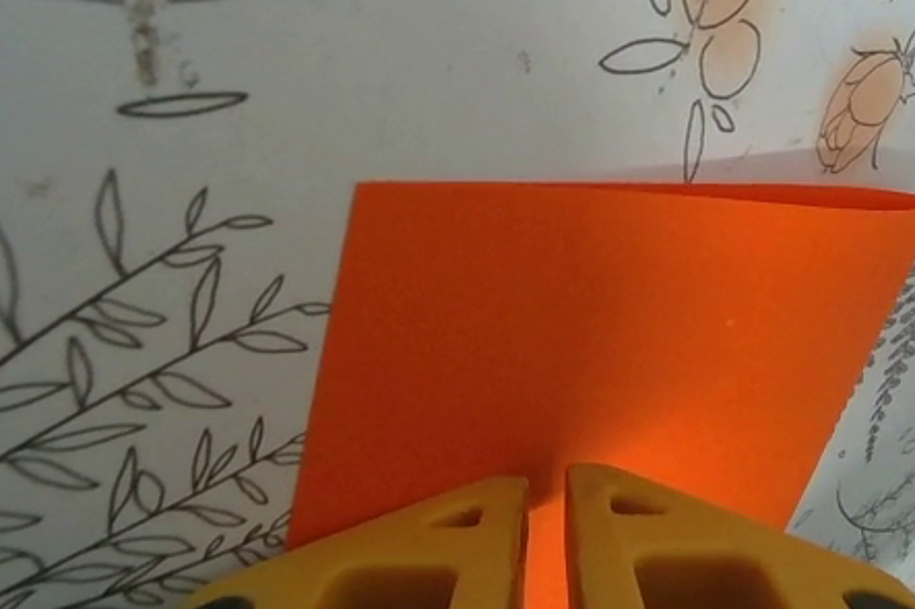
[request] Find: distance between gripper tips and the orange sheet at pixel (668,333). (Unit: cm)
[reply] 2.5
